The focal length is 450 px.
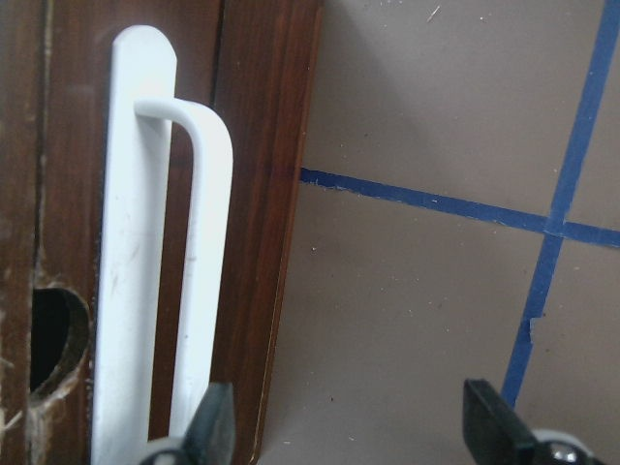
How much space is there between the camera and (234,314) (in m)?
0.26

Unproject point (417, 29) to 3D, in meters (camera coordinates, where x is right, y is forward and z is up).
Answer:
(0.063, 0.269, 0.123)

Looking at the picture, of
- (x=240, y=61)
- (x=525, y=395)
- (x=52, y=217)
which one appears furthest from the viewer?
(x=525, y=395)

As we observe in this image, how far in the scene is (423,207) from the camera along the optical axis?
281mm

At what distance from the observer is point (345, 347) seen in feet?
1.02

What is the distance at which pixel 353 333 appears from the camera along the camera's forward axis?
30.7cm

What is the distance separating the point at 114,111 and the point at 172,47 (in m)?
0.04

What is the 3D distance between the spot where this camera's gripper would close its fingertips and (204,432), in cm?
5.9

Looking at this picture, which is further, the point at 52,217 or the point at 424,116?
the point at 424,116

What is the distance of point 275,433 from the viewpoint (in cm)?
34.0

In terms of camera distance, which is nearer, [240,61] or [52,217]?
[52,217]

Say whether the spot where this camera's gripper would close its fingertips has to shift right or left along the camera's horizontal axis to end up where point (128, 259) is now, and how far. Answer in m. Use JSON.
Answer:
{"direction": "left", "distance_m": 0.076}

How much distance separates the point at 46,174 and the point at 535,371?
0.27m

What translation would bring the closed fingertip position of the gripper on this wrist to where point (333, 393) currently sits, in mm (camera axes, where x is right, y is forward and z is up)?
(4, 158, -55)

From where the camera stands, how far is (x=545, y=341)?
0.27 meters

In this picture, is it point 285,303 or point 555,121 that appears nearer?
point 555,121

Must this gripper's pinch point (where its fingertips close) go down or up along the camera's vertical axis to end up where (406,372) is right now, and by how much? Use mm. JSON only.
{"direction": "down", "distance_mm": 34}

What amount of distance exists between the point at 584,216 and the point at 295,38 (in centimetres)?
19.0

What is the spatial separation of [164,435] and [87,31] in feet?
0.56

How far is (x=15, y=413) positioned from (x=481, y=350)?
243 mm

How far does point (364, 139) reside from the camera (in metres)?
0.29

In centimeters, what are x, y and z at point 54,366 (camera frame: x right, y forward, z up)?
(-8.8, 15.3, -4.5)

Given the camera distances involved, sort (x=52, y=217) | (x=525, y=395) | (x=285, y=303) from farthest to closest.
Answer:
1. (x=285, y=303)
2. (x=525, y=395)
3. (x=52, y=217)

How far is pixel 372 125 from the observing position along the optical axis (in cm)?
28.6

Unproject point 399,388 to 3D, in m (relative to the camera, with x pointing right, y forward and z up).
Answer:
(0.059, 0.300, -0.103)

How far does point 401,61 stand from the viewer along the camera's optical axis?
10.82 inches

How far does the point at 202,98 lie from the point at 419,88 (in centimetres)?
14.5
